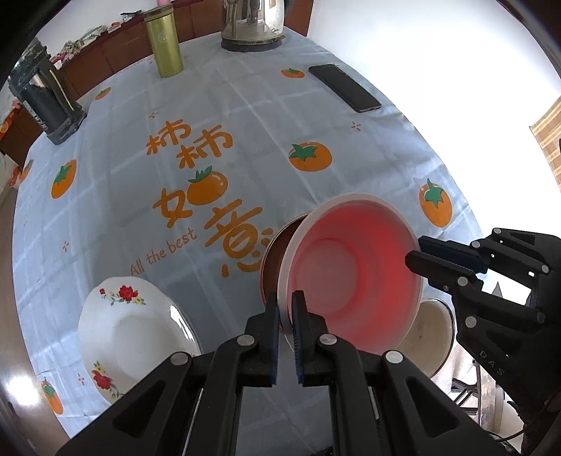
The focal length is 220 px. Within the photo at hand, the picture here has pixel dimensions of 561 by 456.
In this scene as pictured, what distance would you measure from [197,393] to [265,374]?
28 mm

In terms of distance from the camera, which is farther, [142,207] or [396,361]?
[142,207]

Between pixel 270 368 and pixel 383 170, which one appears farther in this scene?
pixel 383 170

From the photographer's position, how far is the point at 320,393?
0.208 meters

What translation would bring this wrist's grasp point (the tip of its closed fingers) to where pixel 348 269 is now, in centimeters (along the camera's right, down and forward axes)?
(5.6, -1.1, 4.5)

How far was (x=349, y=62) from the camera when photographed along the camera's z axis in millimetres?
386

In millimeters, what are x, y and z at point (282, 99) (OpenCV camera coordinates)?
(-1, -244, 314)

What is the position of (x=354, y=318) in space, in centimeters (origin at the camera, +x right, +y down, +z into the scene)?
(5.9, 6.3, 16.2)

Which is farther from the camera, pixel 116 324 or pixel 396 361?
pixel 116 324

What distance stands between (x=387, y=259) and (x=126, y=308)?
0.273 m

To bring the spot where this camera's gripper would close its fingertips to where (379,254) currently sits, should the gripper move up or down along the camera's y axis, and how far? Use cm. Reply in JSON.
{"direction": "up", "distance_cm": 2.5}

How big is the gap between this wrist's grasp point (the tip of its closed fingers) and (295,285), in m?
0.037

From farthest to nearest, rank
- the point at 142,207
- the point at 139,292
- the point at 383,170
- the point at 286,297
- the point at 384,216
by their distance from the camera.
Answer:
the point at 383,170 > the point at 142,207 > the point at 139,292 > the point at 384,216 > the point at 286,297

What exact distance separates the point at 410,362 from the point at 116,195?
1.204 ft

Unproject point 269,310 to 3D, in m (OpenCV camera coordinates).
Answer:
(-0.007, 0.034, 0.102)

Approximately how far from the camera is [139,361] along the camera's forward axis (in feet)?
0.599

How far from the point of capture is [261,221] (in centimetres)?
25.4

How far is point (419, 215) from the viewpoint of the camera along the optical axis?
280 millimetres

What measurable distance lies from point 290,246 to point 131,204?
257 millimetres

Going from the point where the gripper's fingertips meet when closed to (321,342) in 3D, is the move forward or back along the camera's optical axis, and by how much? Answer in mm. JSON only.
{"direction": "back", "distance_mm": 53}

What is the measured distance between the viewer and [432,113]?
35.4 centimetres

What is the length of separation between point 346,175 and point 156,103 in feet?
1.227

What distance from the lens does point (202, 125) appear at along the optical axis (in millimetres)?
286

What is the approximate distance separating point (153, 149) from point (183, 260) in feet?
0.620

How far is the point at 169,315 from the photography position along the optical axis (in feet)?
0.607

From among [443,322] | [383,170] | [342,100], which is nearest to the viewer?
[443,322]

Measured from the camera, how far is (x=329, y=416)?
19.9 cm
